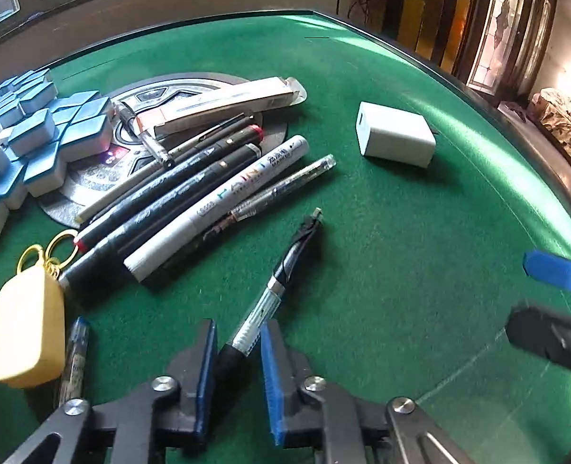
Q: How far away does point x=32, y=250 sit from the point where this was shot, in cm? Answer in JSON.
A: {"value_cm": 13.8}
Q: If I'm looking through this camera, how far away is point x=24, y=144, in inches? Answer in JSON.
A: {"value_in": 6.5}
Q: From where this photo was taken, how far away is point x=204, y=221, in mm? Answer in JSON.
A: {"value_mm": 153}
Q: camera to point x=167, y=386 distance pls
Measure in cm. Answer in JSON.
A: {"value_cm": 7.0}
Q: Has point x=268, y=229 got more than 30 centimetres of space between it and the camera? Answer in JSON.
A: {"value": false}
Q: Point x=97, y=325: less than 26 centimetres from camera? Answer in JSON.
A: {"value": true}
